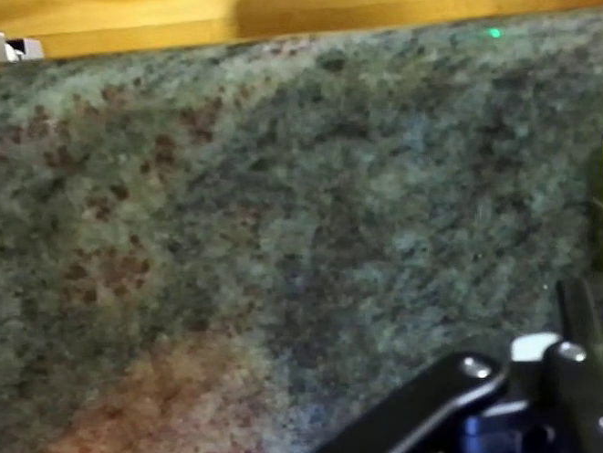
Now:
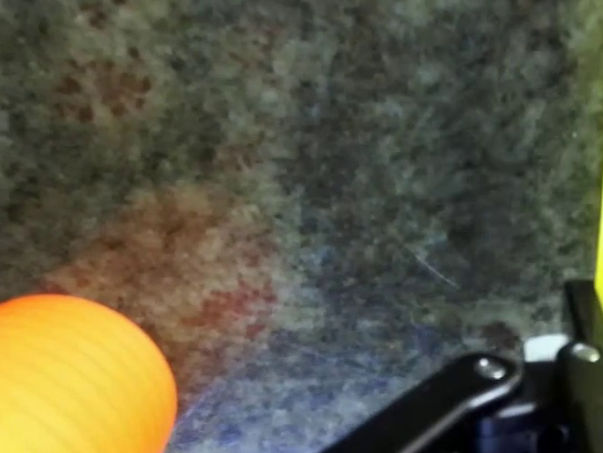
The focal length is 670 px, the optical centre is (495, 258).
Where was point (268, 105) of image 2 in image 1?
[256, 278]
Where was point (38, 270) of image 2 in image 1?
[43, 442]
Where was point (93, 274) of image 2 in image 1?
[94, 442]
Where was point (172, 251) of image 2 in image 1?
[169, 417]
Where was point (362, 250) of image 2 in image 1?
[349, 406]
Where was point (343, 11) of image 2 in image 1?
[323, 191]
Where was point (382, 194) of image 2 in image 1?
[365, 353]
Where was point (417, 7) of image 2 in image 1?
[390, 183]
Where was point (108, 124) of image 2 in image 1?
[110, 304]
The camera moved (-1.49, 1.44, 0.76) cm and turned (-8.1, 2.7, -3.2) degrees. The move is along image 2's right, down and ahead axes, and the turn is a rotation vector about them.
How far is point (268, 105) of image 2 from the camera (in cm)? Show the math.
In image 1: (256, 278)
Lens distortion: small
Corrected for the turn = (256, 278) rotated by (8.1, -2.7, 3.2) degrees = (220, 168)
Disparity in y = 168 − 105 = 63 px
Pixels from centre = 168 − 258 = -90 px
Depth = (focal length × move down − pixels from centre × move ahead) / disparity = (670 × 1.44 − (-90) × 0.76) / 63 = (964.8 − (-68.4)) / 63 = 1033.2 / 63 = 16.4 cm
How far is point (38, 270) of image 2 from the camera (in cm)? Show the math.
In image 1: (43, 442)
Lens distortion: small
Corrected for the turn = (43, 442) rotated by (8.1, -2.7, 3.2) degrees = (1, 321)
Disparity in y = 321 − 270 = 51 px
Pixels from centre = 321 − 258 = 63 px
Depth = (focal length × move down − pixels from centre × move ahead) / disparity = (670 × 1.44 − 63 × 0.76) / 51 = (964.8 − 47.88) / 51 = 916.92 / 51 = 18.0 cm
